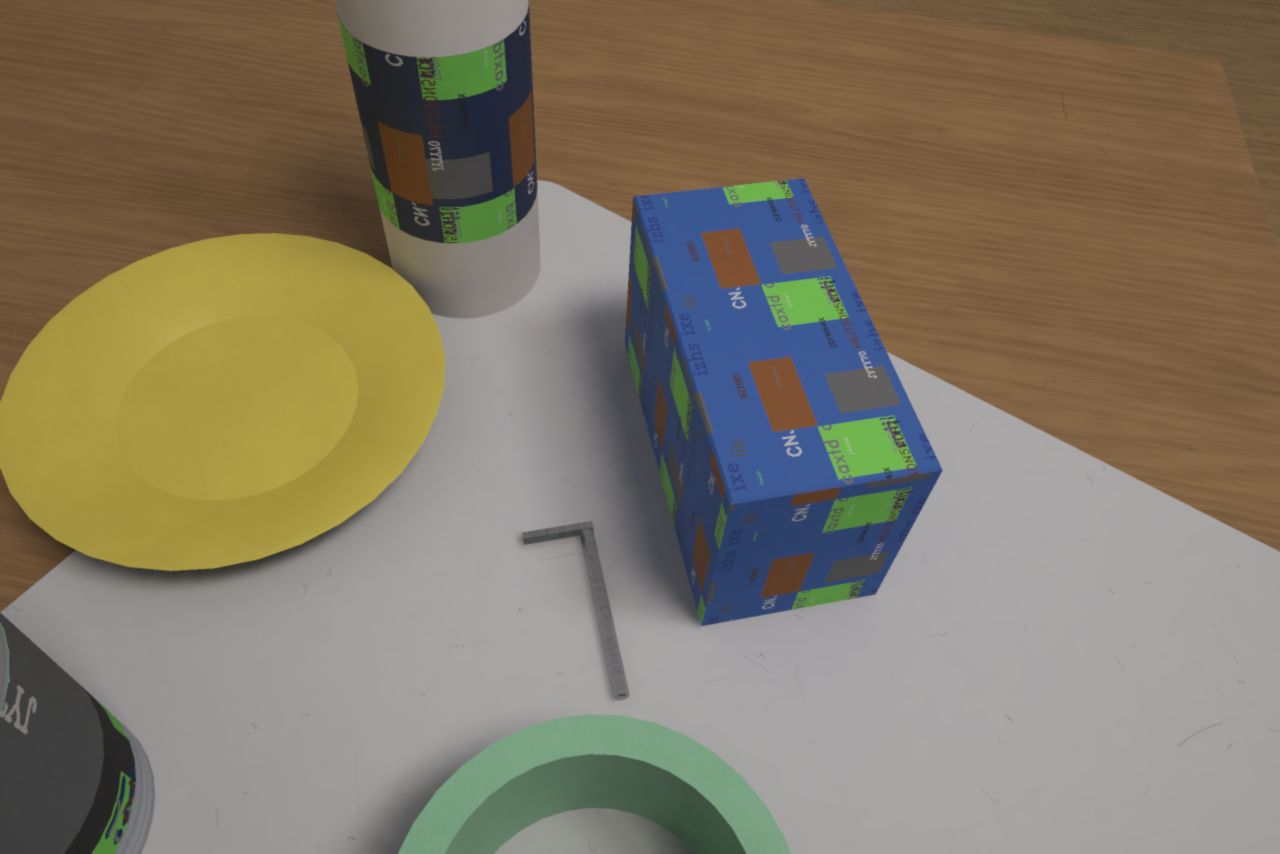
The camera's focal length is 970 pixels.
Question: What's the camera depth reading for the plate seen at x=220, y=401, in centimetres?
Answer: 34.9

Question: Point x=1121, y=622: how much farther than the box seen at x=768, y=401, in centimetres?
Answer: 4.9

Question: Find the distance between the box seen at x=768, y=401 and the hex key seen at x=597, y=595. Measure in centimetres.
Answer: 8.8

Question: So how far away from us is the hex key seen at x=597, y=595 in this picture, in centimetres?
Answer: 31.1

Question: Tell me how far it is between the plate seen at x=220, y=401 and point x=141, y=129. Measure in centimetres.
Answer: 17.7

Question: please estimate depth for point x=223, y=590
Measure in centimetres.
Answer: 31.0

